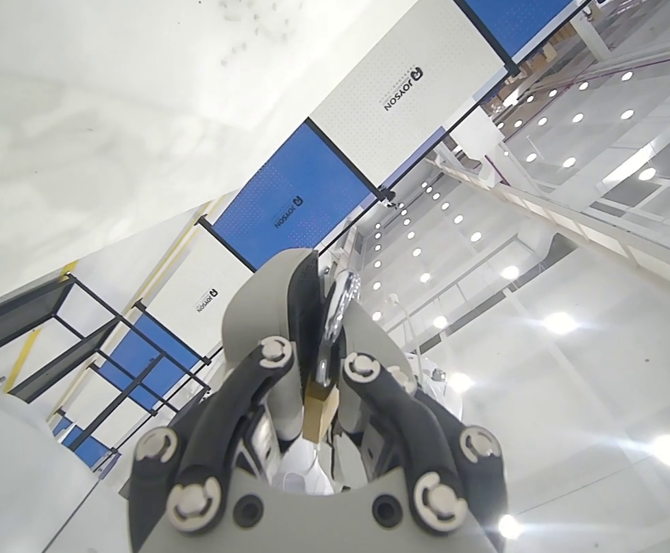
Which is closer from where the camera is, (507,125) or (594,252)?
(594,252)

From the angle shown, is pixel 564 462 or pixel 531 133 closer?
pixel 564 462

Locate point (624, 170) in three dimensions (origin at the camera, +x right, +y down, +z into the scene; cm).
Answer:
(690.8, -252.0, 765.2)

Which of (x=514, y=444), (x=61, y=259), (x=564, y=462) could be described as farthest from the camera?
(x=514, y=444)

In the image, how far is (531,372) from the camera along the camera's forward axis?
26.113 ft

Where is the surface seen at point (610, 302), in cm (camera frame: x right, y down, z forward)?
(650.1, 61.2, 761.2)

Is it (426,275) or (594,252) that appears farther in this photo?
(426,275)

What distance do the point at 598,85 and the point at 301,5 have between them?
510.53 inches

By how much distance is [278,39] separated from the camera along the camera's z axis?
0.244 m

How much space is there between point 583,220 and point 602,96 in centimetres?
443.2

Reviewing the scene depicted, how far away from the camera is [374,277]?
11565 millimetres

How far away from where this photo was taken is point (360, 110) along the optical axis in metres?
2.875

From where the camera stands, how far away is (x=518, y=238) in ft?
30.760

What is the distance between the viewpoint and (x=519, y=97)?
10411 mm

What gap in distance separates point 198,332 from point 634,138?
411.86 inches

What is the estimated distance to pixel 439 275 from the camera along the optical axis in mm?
10228

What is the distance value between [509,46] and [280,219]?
2.410 meters

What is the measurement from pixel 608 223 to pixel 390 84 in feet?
24.720

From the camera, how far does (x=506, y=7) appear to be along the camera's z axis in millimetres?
2398

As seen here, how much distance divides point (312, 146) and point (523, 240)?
326.72 inches

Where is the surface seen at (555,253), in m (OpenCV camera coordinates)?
(5.918, -0.626, 8.802)

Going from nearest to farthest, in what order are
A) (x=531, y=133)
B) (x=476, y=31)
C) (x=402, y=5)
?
(x=402, y=5) → (x=476, y=31) → (x=531, y=133)

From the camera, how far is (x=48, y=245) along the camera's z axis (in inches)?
8.93
